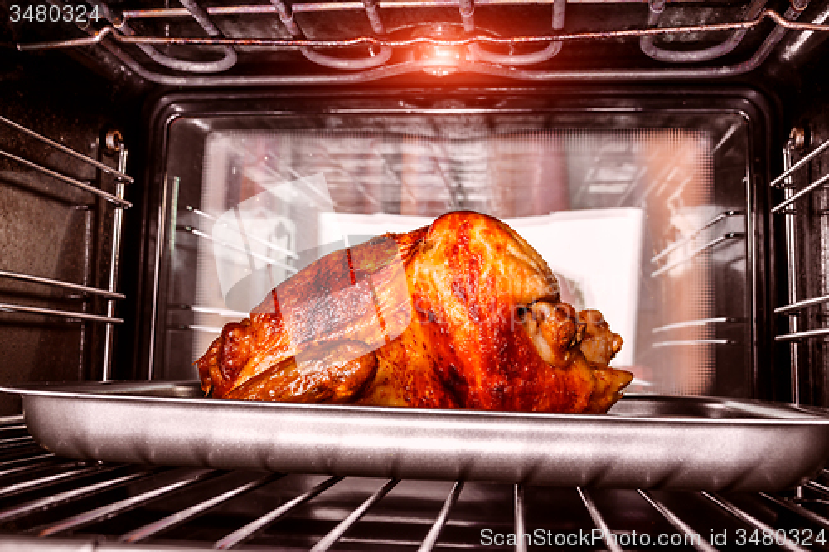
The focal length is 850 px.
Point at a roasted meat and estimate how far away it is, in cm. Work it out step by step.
Location: (423, 330)
Edges: (214, 340), (609, 327)
Span in pixels = sqrt((609 - 214)**2 + (340 - 327)**2) = 395 px
Actual span ~ 24.0 cm
Distance from the camera = focal length * actual span / span in pixels = 850 * 24.0 / 395 = 51.6 cm
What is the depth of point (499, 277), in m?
0.507
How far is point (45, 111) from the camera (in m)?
0.576
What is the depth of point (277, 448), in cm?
41.5
